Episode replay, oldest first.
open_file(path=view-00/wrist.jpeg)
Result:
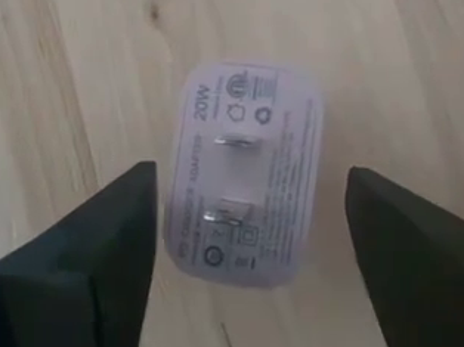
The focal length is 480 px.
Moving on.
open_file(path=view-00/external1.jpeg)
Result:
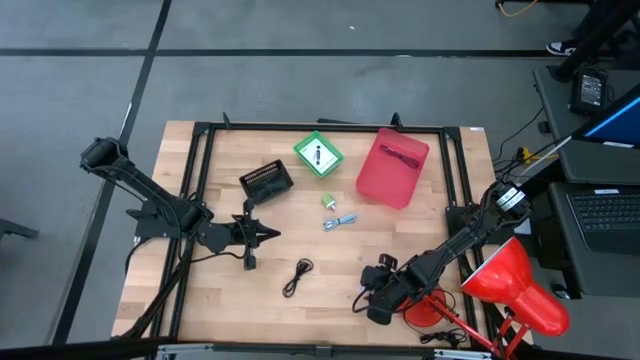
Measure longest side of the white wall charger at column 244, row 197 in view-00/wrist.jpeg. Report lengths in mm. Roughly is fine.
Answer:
41 mm
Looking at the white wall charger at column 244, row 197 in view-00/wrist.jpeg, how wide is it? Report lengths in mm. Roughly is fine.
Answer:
26 mm
